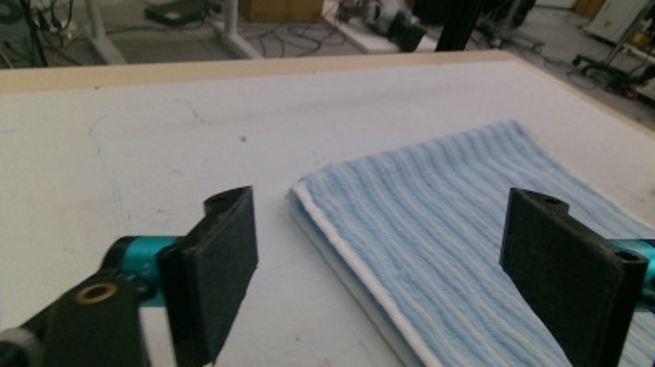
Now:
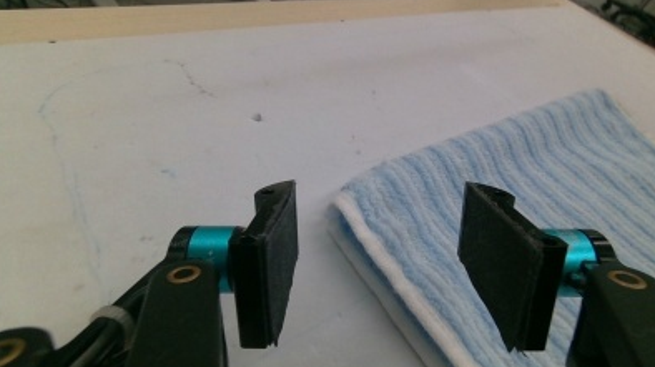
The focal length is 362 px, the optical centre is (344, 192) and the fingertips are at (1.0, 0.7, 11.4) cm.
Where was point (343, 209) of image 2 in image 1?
[298, 192]
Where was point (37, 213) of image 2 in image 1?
[89, 194]
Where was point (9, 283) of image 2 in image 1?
[73, 232]
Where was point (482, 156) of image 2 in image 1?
[408, 164]
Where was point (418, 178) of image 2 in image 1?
[354, 175]
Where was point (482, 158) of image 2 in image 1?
[408, 165]
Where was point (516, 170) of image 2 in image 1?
[436, 174]
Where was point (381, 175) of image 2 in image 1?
[327, 171]
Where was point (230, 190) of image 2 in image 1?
[220, 184]
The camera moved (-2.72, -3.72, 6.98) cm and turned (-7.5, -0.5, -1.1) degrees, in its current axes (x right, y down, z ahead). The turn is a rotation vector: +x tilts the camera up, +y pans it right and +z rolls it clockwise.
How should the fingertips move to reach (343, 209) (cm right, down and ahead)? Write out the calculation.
Same point in image 1: (298, 192)
Lens distortion: small
Corrected for the turn = (298, 192) rotated by (7.5, 0.5, 1.1) degrees = (301, 144)
Parallax in y = 144 − 209 = -65 px
Pixels from centre = 144 − 192 = -48 px
Depth = (focal length × move down − pixels from centre × move ahead) ÷ parallax = (362 × (-3.72) − (-48) × 6.98) ÷ (-65) = (-1346.64 − (-335.04)) ÷ (-65) = -1011.6 ÷ (-65) = 15.6 cm
Right of the camera = (x − centre x) × depth ÷ focal length = (343 − 344) × 15.6 ÷ 362 = 0.0 cm
Down from the camera = (y − centre y) × depth ÷ focal length = (209 − 192) × 15.6 ÷ 362 = 0.7 cm
From the fingertips = (right, down, depth) − fingertips = (0.0, 0.7, 15.6) − (1.0, 0.7, 11.4) = (-1.0, 0.0, 4.2) cm
Would the fingertips close on that exact spot? no
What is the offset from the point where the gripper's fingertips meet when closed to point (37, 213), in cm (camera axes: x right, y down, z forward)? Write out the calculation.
Same point in image 1: (89, 194)
Lens distortion: small
Corrected for the turn = (89, 194) rotated by (7.5, 0.5, 1.1) degrees = (92, 142)
Parallax in y = 142 − 213 = -71 px
Pixels from centre = 142 − 192 = -50 px
Depth = (focal length × move down − pixels from centre × move ahead) ÷ parallax = (362 × (-3.72) − (-50) × 6.98) ÷ (-71) = (-1346.64 − (-349)) ÷ (-71) = -997.64 ÷ (-71) = 14.1 cm
Right of the camera = (x − centre x) × depth ÷ focal length = (37 − 344) × 14.1 ÷ 362 = -12.0 cm
Down from the camera = (y − centre y) × depth ÷ focal length = (213 − 192) × 14.1 ÷ 362 = 0.8 cm
From the fingertips = (right, down, depth) − fingertips = (-12.0, 0.8, 14.1) − (1.0, 0.7, 11.4) = (-13.0, 0.1, 2.7) cm
Would the fingertips close on that exact spot? no
